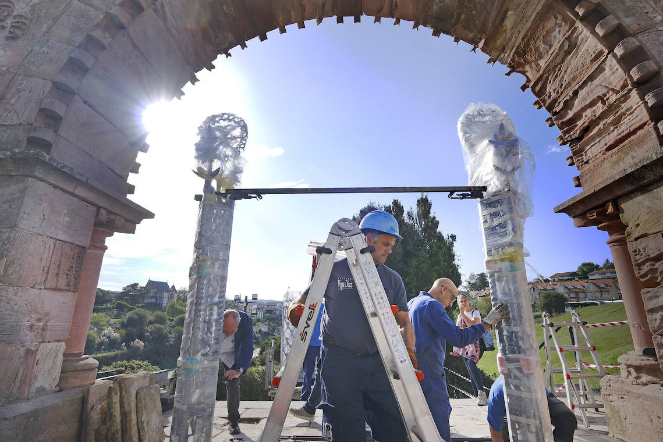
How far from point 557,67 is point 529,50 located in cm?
47

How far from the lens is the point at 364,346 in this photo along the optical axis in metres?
2.61

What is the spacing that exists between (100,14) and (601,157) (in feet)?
18.6

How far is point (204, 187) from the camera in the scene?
3641mm

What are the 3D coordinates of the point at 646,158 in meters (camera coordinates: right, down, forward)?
(2.75, -0.55, 2.69)

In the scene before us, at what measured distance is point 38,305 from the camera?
293cm

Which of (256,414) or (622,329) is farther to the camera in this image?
(622,329)

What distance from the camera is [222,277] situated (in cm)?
355

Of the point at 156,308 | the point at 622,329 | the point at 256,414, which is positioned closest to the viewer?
the point at 256,414

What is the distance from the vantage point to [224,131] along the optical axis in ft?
12.6

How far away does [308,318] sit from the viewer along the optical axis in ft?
8.28

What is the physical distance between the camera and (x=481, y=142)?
3405 mm

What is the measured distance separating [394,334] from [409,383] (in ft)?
1.06

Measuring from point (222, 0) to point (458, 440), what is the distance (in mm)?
6305

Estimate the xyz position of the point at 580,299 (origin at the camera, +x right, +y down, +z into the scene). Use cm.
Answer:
(2758, 867, 3509)

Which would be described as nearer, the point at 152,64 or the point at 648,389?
the point at 648,389

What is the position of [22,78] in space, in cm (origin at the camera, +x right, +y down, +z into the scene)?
(-295, -138, 322)

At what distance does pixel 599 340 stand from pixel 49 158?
19.6 meters

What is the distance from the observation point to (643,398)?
311 centimetres

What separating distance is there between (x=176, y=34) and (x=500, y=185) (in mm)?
4394

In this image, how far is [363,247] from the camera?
267cm

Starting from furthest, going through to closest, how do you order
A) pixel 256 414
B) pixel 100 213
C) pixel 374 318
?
pixel 256 414, pixel 100 213, pixel 374 318

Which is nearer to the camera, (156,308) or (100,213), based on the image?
(100,213)
